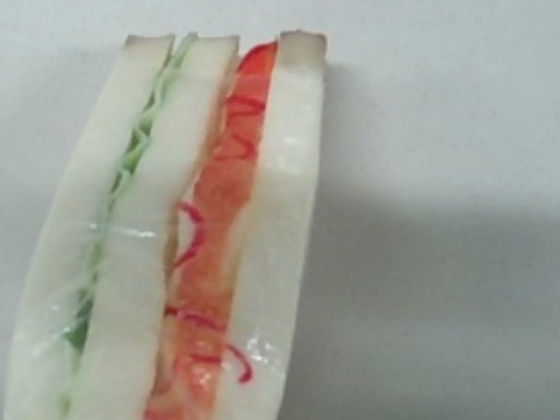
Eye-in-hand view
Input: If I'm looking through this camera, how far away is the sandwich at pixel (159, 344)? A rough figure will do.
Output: 125 millimeters
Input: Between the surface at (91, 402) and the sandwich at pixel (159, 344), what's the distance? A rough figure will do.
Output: 14 millimeters
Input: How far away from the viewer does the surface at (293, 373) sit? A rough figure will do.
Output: 230 millimeters
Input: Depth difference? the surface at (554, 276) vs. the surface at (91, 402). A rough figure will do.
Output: 111 millimeters
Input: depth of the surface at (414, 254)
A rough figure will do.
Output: 226 millimeters
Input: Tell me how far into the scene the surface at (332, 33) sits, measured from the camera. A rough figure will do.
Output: 215 millimeters
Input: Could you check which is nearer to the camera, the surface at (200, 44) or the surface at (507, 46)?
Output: The surface at (200, 44)
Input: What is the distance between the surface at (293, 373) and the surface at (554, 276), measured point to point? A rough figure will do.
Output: 77 millimeters
